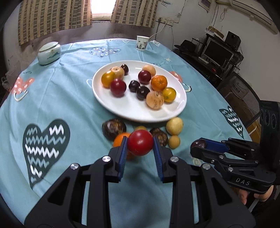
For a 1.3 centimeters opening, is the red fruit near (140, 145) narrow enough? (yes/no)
no
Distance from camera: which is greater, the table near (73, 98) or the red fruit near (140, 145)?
table
